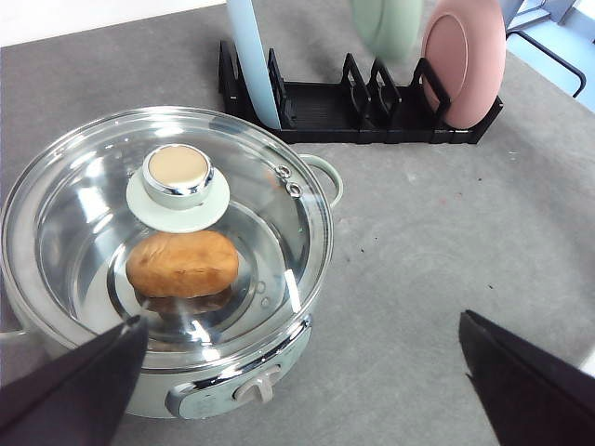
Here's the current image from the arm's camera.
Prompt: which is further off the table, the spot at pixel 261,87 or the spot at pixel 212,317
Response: the spot at pixel 261,87

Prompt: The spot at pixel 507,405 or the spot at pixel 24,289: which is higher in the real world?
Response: the spot at pixel 507,405

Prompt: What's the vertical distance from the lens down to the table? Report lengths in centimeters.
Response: approximately 41.8 centimeters

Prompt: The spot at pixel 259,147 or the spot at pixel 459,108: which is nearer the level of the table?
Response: the spot at pixel 459,108

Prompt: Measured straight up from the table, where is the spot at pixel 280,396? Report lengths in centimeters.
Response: approximately 0.0 centimeters

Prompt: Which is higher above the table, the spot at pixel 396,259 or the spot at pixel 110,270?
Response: the spot at pixel 110,270

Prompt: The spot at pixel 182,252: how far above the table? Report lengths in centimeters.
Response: approximately 10.1 centimeters

